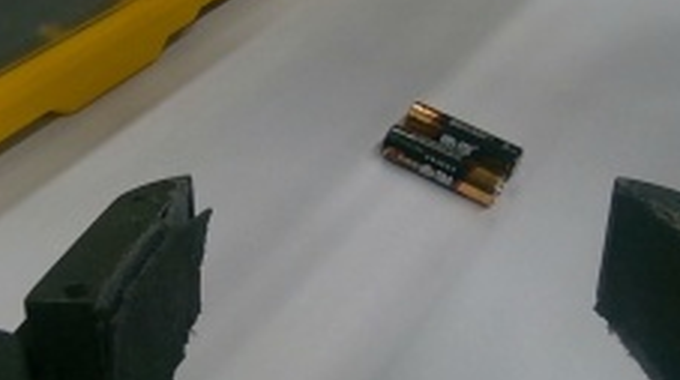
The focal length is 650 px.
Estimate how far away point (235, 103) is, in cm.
28.9
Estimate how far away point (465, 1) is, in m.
0.354
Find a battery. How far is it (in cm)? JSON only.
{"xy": [408, 148], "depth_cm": 26.3}
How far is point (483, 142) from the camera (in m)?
0.264
